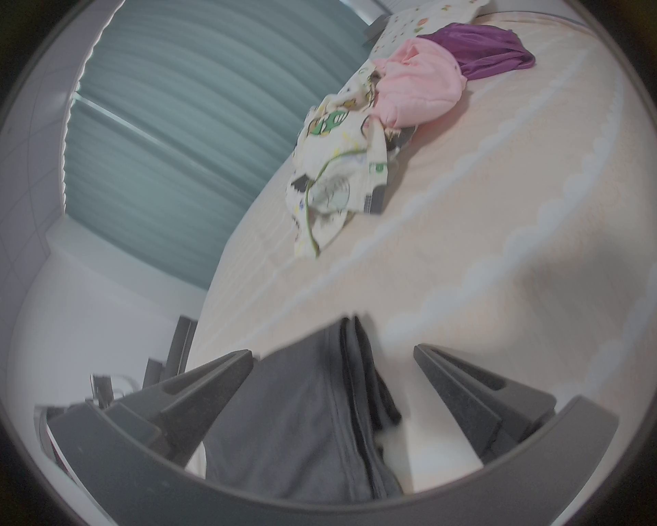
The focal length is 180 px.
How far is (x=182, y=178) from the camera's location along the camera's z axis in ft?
3.941

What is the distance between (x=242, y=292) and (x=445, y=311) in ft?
1.247

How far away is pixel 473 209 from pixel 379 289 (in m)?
0.085

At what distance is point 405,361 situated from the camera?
8.8 cm

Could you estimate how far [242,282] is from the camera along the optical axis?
0.411 metres

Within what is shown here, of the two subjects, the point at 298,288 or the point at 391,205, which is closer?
the point at 391,205

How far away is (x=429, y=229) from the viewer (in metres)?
0.113

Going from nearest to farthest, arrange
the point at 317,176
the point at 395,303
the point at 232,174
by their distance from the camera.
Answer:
1. the point at 395,303
2. the point at 317,176
3. the point at 232,174

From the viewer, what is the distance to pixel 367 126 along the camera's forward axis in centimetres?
13.4

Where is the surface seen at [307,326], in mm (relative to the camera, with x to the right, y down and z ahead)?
(-20, 60, 163)

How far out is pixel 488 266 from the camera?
0.075 metres

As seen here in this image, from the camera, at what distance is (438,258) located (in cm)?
10.0

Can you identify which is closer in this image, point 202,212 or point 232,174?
point 232,174

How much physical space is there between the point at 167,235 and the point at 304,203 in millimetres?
2237

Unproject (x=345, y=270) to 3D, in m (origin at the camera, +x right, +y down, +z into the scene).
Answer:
(0.016, 0.006, 0.159)

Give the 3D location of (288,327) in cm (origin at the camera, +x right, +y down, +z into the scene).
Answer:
(-4.4, 7.0, 18.5)

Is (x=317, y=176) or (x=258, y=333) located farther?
(x=258, y=333)

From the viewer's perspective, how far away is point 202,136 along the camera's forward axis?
1016 millimetres

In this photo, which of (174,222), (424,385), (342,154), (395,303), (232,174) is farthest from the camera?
(174,222)

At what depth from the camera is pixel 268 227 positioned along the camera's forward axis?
441 millimetres

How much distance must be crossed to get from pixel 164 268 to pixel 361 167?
2.786 meters

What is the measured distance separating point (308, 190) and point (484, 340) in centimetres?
19.9
